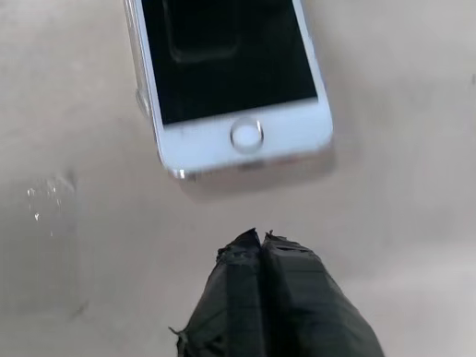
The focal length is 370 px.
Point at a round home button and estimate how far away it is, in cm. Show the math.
Position in the image: (246, 131)
Edge pixels: (247, 119), (247, 152)
Size in pixels = 152 - 119 = 33 px
True size ≈ 1.0 cm
Depth = focal length * true size / size in pixels = 370 * 1.0 / 33 = 11.2 cm
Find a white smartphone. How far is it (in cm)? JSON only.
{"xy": [232, 91], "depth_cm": 11.3}
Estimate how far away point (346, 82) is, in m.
0.13
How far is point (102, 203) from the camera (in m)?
0.13
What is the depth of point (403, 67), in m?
0.14
